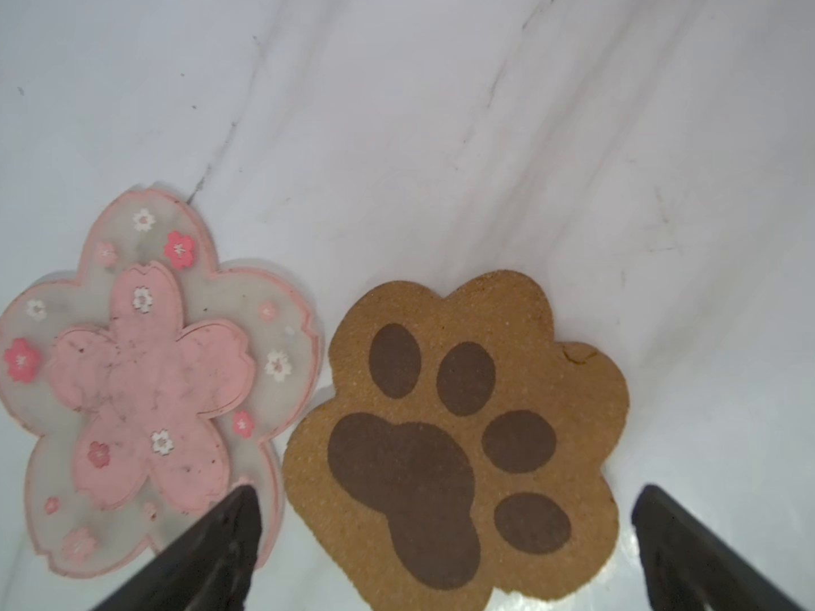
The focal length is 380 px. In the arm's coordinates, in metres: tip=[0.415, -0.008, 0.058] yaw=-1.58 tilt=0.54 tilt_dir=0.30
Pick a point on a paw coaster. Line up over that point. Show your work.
Paw coaster: at (455, 434)
Going straight down, the gripper lands at: (460, 444)
Offset right in the image ≈ -0.002 m
Offset up in the image ≈ 0.003 m
Image right, in the arm's axes = (cos(yaw), sin(yaw)) = (cos(-1.58), sin(-1.58)) = (-0.009, -1.000)
Image up, in the arm's axes = (-sin(yaw), cos(yaw)) = (1.000, -0.009)
Move = offset right × image right + offset up × image up = -0.002 × (-0.009, -1.000) + 0.003 × (1.000, -0.009) = (0.003, 0.002) m
Target = tip + move = (0.415, -0.008) + (0.003, 0.002) = (0.418, -0.006) m
Distance to move = √(0.003² + 0.002²) = 0.004 m
Already lined up (within 0.02 m)? 0.004 < 0.02, so yes
